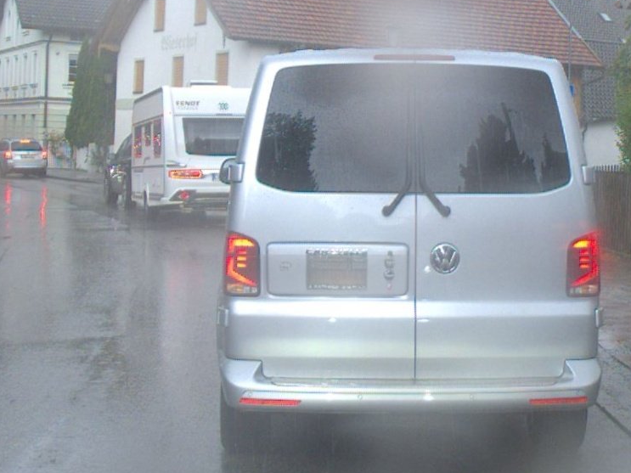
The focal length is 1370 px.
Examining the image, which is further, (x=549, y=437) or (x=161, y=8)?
(x=161, y=8)

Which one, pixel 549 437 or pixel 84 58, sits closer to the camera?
pixel 549 437

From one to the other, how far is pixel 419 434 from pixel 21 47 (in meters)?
71.7

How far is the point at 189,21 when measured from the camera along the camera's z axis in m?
50.8

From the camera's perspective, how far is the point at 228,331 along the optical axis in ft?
20.3

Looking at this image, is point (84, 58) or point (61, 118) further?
point (61, 118)

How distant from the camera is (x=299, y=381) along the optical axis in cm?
615

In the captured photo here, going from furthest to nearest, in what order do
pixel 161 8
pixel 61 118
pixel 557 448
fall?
pixel 61 118, pixel 161 8, pixel 557 448

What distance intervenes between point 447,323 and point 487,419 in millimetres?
448

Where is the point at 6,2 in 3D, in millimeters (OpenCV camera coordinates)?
(-17836, -12872, 79787)

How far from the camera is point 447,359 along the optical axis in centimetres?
623

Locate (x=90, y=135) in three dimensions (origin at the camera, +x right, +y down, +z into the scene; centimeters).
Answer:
(-975, -421, 6022)

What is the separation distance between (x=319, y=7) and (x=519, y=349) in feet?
143

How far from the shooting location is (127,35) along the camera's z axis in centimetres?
5610

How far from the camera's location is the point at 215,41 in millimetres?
48766

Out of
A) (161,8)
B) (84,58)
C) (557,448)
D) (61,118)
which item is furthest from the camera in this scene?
(61,118)

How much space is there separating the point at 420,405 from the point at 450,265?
61 centimetres

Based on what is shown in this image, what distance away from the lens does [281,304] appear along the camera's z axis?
244 inches

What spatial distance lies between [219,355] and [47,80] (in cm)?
6604

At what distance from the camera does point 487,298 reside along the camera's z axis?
6.24 metres

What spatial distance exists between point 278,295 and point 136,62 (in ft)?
165

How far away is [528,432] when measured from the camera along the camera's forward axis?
6.20m

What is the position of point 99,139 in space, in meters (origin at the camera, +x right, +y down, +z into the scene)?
(-9.02, -3.88, 58.05)
